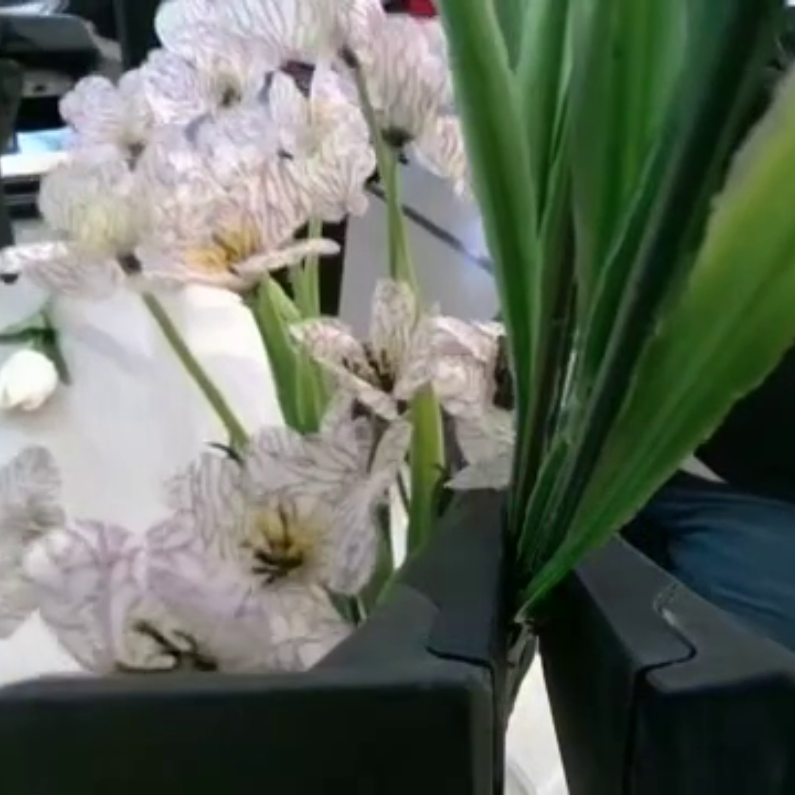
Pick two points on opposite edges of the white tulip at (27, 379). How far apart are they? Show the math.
Physical span ≈ 4.2 cm
Endpoints: (27, 350), (27, 409)
Span in the image = 409 - 350 = 59 px
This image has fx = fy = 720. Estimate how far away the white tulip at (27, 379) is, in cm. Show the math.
Distance from the camera = focal length * physical span / span in the image = 720 * 4.2 / 59 = 51.3 cm
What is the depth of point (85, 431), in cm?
48.1
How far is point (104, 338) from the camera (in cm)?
56.7
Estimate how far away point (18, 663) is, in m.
0.347
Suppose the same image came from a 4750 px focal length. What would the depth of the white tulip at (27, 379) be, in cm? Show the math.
Distance from the camera = focal length * physical span / span in the image = 4750 * 4.2 / 59 = 338.1 cm
